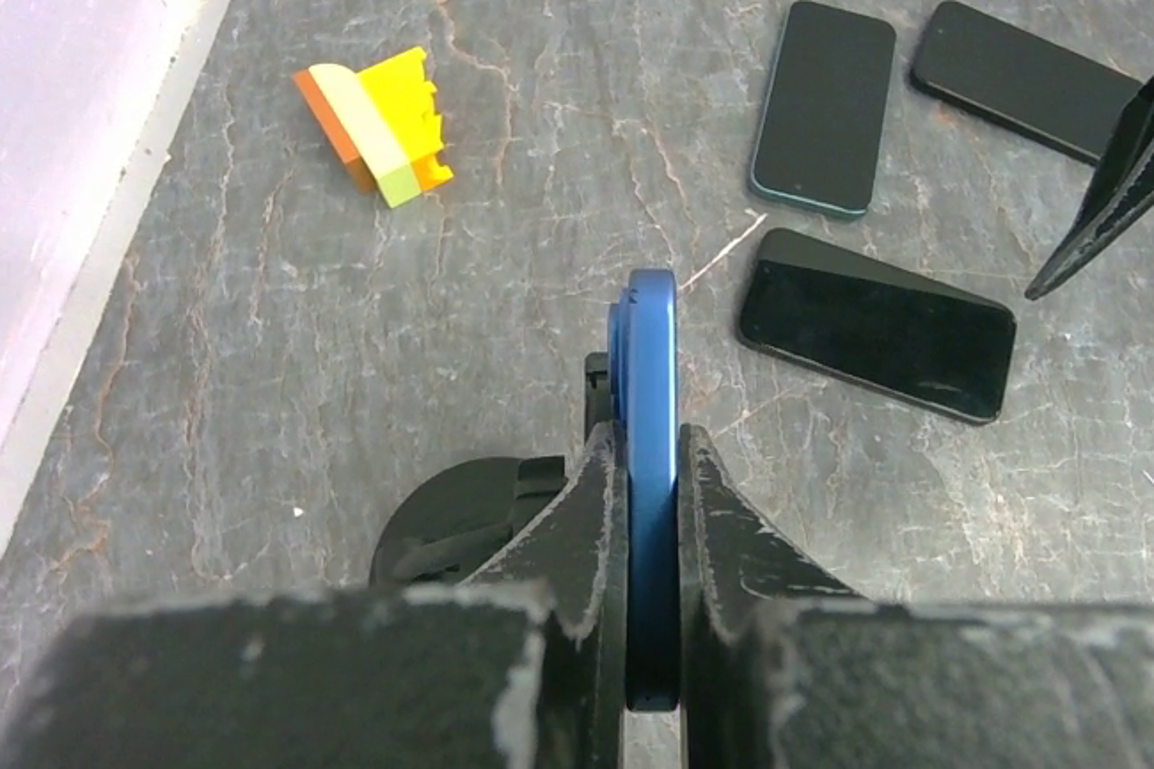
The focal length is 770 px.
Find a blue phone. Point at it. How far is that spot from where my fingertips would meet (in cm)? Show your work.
Where the fingertips would meet: pixel (662, 445), depth ≈ 14.9 cm
Blue phone: pixel (648, 347), depth ≈ 11.9 cm
Forward = object depth − fingertip depth = 11.9 − 14.9 = -3.0 cm
Right of the fingertips ≈ -0.2 cm
Down from the fingertips ≈ -1.9 cm
Total distance = √(forward² + right² + down²) = √((-3.0)² + (-0.2)² + (-1.9)²) = 3.6 cm
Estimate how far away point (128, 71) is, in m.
0.42
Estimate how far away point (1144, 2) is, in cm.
51.3
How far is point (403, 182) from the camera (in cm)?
40.5
